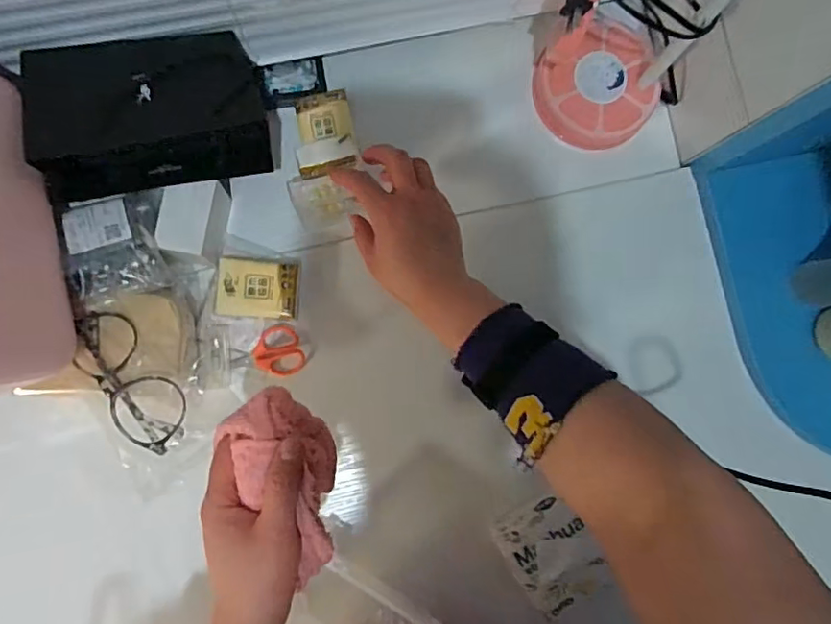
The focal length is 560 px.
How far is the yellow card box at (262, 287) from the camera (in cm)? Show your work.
Endpoints: (216, 288), (298, 288)
Actual span ~ 7.9 cm
Apparent span = 298 - 216 = 82 px
Distance from the camera = focal length * actual span / apparent span = 560 * 7.9 / 82 = 54.0 cm
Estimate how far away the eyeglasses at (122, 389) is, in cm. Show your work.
Endpoints: (80, 315), (172, 439)
Actual span ~ 12.8 cm
Apparent span = sqrt((172 - 80)**2 + (439 - 315)**2) = 154 px
Distance from the camera = focal length * actual span / apparent span = 560 * 12.8 / 154 = 46.5 cm
